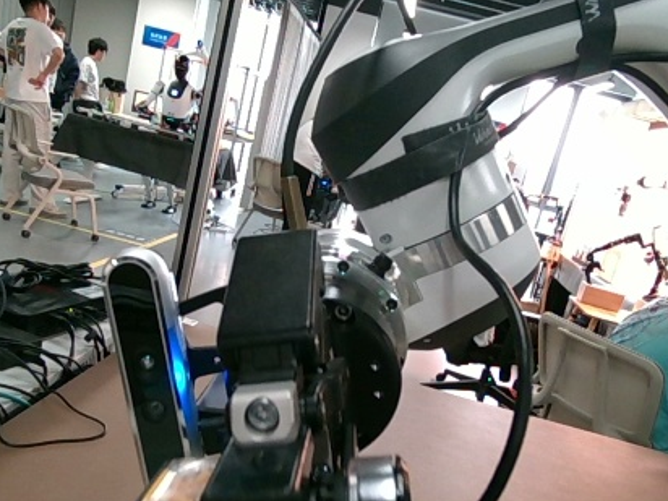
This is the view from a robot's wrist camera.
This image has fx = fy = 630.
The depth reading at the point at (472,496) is 35.6 in.
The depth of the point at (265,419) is 8.4 in.
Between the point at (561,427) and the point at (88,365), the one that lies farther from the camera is the point at (561,427).
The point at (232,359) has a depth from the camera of 9.2 in.
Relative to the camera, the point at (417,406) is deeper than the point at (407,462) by 9.7 in.
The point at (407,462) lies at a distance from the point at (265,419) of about 32.1 in.
